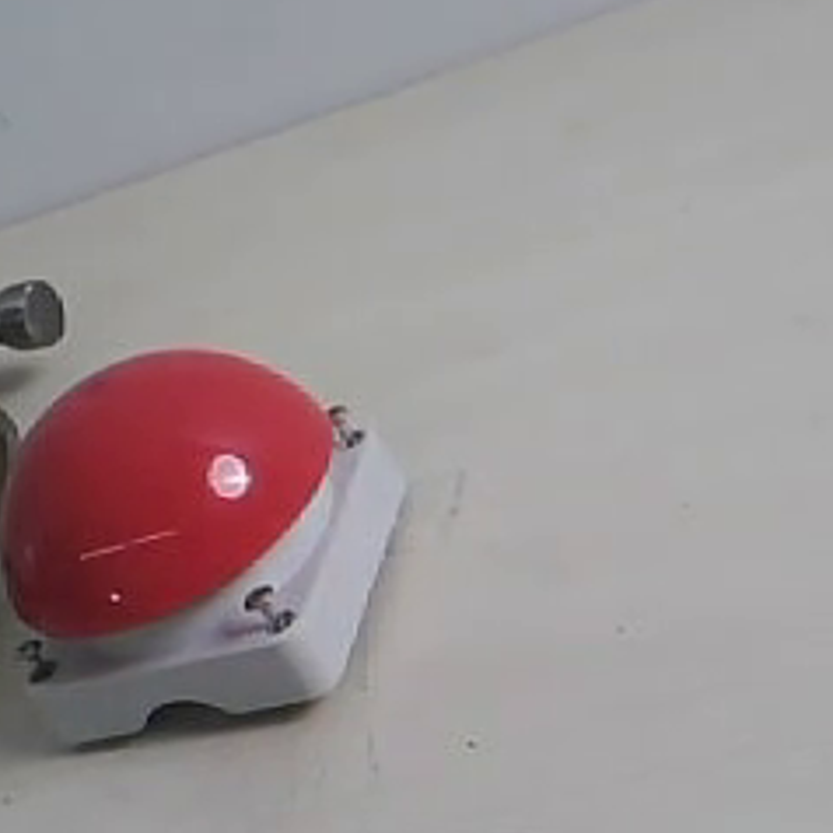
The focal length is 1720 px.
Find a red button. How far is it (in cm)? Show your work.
Pixel: (176, 463)
Opposite edges: (3, 559), (316, 403)
Apparent span = sqrt((316 - 3)^2 + (559 - 403)^2) = 350 px
Real span ≈ 8.8 cm
Distance = focal length * real span / apparent span = 1720 * 8.8 / 350 = 43.2 cm
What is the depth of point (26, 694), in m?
0.48
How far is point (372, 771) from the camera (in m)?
0.40
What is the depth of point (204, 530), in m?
0.41
